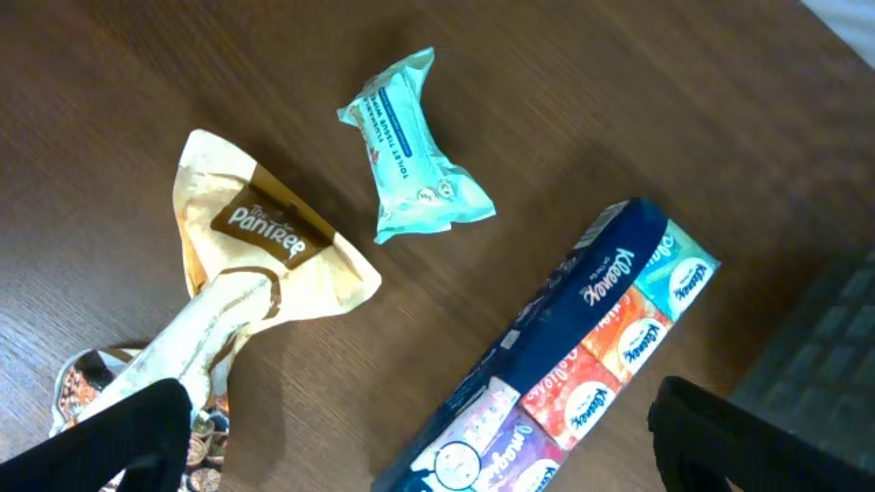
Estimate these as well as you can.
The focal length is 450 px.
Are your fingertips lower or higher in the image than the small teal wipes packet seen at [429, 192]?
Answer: lower
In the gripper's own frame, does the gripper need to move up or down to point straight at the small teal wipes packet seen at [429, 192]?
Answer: down
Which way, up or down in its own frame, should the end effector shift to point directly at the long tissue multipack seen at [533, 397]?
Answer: down
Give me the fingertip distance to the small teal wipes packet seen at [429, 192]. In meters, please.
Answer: 0.199 m
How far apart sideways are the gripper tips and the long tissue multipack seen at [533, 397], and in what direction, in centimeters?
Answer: right: 5.8 cm
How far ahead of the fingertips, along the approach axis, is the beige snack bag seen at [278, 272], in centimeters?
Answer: 16.5 cm
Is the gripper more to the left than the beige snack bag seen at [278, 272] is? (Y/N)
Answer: N
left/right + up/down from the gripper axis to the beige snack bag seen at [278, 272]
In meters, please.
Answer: left: 0.097 m / down: 0.061 m
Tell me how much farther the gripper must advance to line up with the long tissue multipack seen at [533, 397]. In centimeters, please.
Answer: 12.9 cm
